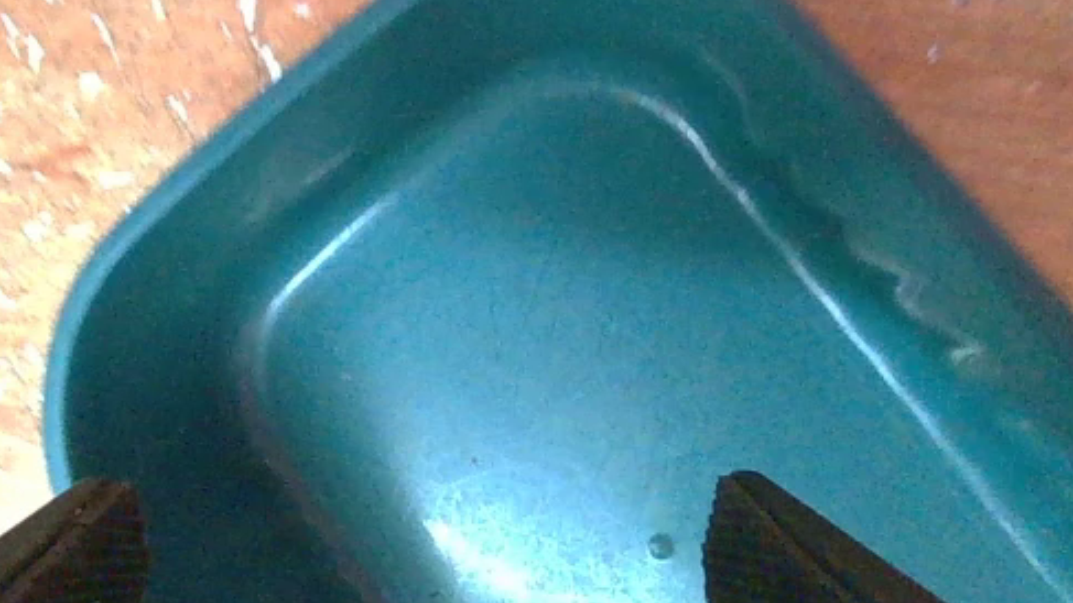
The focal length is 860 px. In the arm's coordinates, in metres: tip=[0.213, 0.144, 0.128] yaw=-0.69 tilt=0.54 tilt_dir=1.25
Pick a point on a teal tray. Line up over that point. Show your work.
Teal tray: pixel (573, 240)
Where the gripper would land: (535, 371)
Offset right in the picture ≈ 0.010 m
Offset up in the picture ≈ 0.032 m
Picture right, in the arm's axes = (cos(yaw), sin(yaw)) = (cos(-0.69), sin(-0.69)) = (0.771, -0.637)
Picture up, in the arm's axes = (-sin(yaw), cos(yaw)) = (0.637, 0.771)
Move = offset right · picture right + offset up · picture up = 0.010 · (0.771, -0.637) + 0.032 · (0.637, 0.771) = (0.028, 0.018) m
Target = tip + move = (0.213, 0.144) + (0.028, 0.018) = (0.241, 0.162) m
Distance to move = √(0.028² + 0.018²) = 0.033 m
Lined up before the move (within 0.02 m)? 0.033 ≥ 0.02, so no
